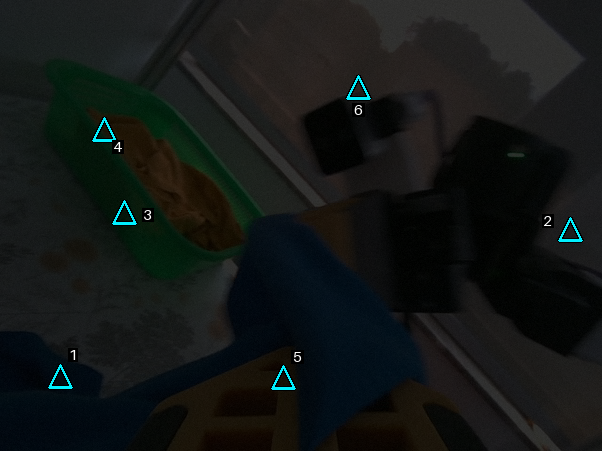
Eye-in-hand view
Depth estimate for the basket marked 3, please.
478 millimetres
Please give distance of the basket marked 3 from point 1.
226 millimetres
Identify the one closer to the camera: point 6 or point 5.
point 5
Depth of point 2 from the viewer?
664 millimetres
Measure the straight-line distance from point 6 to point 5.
685 millimetres
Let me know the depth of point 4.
490 millimetres
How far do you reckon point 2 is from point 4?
783 millimetres
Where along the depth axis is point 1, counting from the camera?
306 millimetres
